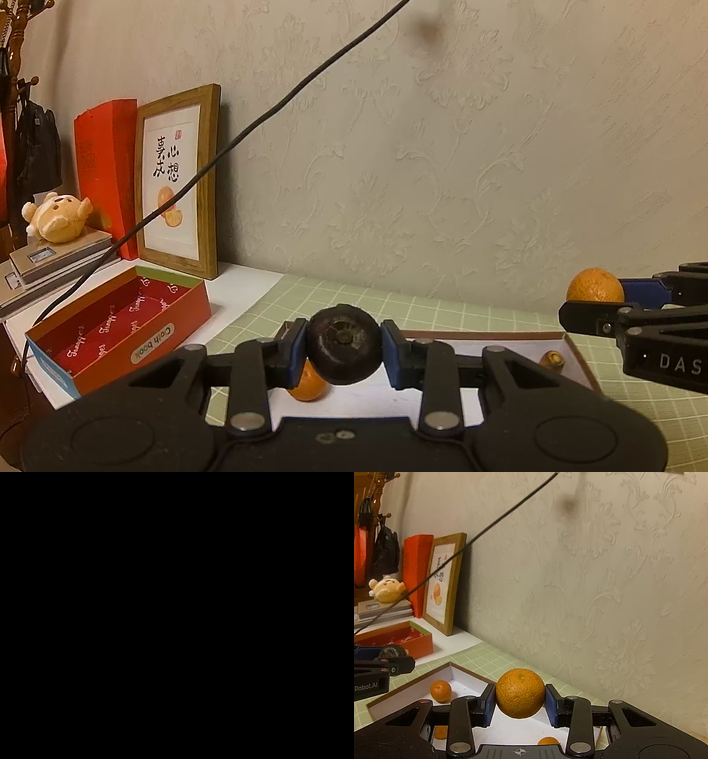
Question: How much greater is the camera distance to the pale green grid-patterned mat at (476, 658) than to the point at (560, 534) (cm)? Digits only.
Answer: 8.9

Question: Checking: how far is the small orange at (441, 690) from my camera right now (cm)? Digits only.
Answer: 33.7

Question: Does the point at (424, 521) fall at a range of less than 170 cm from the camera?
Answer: yes

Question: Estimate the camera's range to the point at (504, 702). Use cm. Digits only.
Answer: 12.2

